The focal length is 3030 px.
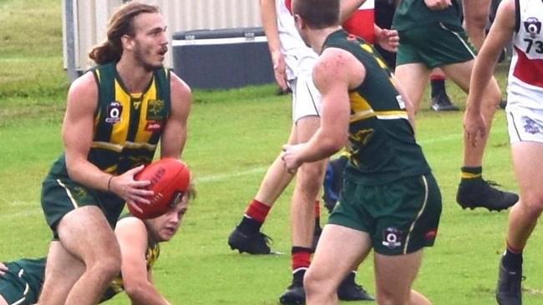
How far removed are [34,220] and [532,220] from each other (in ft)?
23.9

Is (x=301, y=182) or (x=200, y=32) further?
(x=200, y=32)

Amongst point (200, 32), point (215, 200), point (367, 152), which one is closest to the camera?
point (367, 152)

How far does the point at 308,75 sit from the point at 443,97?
15.9 m

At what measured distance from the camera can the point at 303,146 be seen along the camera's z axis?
13348 mm

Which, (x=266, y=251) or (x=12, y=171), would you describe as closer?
(x=266, y=251)

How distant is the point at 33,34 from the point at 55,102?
20330 millimetres

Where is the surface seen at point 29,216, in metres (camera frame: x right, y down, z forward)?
(-1.78, 0.47, 22.29)

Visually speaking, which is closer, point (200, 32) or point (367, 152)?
point (367, 152)

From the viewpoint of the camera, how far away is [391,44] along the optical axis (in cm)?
1733

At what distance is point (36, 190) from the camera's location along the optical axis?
24548 mm

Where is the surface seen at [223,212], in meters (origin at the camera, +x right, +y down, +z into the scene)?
(-0.35, 0.44, 21.98)

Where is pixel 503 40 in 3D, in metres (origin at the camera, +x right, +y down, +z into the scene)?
(1.17, -0.57, 15.28)

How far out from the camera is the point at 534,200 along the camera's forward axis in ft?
49.7

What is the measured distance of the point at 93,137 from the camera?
47.2 ft

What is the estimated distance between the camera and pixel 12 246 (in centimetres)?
1997

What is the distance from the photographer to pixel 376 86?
13362 mm

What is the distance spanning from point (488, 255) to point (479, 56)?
2988 millimetres

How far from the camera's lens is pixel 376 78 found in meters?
13.4

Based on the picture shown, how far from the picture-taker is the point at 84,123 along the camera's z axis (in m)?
14.2

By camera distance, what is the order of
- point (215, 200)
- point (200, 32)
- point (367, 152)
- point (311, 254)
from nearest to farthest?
1. point (367, 152)
2. point (311, 254)
3. point (215, 200)
4. point (200, 32)

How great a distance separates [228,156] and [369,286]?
33.9 feet

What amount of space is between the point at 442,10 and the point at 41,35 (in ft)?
121
